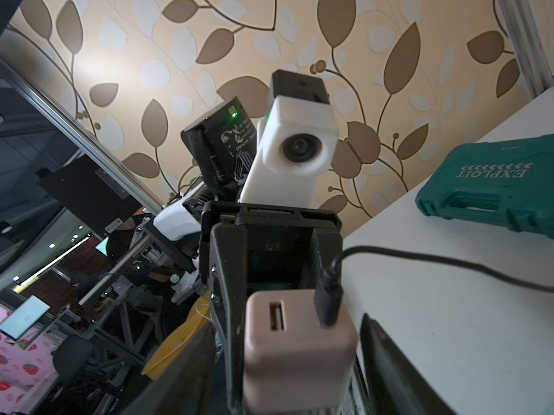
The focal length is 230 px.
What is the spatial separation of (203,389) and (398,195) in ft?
2.59

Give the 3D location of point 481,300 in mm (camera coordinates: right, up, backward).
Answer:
(317, -135, -350)

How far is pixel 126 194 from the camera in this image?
847 mm

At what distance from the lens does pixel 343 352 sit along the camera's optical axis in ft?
0.29

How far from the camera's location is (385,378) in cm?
6.9

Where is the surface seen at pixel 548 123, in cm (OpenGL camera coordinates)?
(59.4, 17.1, -48.0)

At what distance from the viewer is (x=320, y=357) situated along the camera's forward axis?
0.286 feet

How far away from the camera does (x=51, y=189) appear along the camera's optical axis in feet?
2.42

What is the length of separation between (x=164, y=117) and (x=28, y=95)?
0.34 meters

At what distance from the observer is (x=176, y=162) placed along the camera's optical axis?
691 mm

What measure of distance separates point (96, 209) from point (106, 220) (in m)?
0.04

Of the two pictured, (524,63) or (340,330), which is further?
(524,63)

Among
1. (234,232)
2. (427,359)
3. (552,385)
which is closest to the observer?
(234,232)

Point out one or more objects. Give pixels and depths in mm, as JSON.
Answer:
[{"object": "green tool case", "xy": [522, 193], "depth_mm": 368}]

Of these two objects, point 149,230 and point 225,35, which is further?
point 225,35

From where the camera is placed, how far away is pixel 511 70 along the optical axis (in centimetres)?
59.4

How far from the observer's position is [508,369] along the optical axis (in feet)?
0.93
